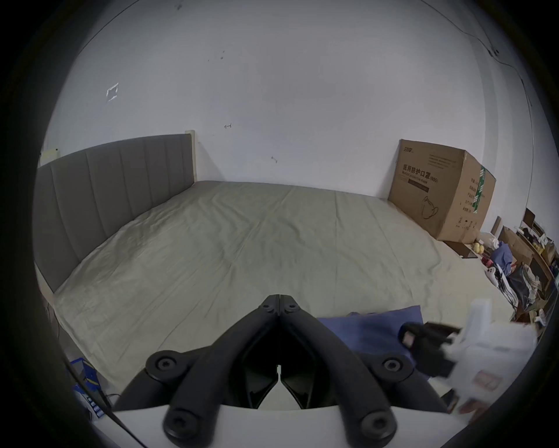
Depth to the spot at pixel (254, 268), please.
Approximately 15.6 inches
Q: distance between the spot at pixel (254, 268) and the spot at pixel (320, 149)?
Approximately 37.1 inches
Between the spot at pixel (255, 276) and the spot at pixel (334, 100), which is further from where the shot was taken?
The spot at pixel (334, 100)
